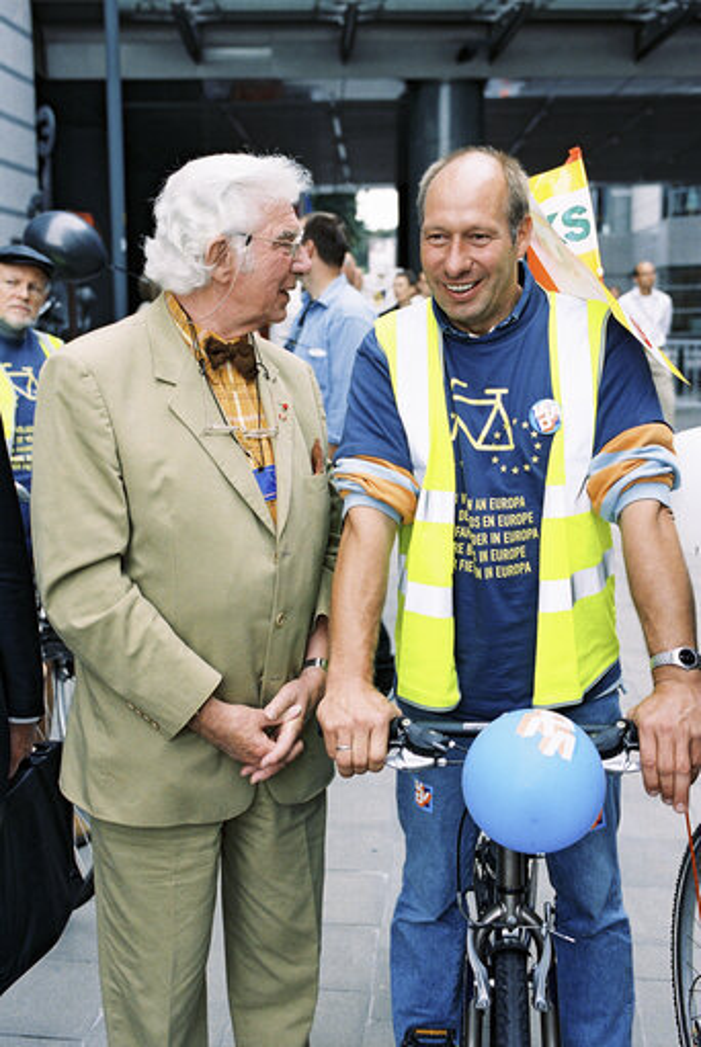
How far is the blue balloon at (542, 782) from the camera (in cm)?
170.2
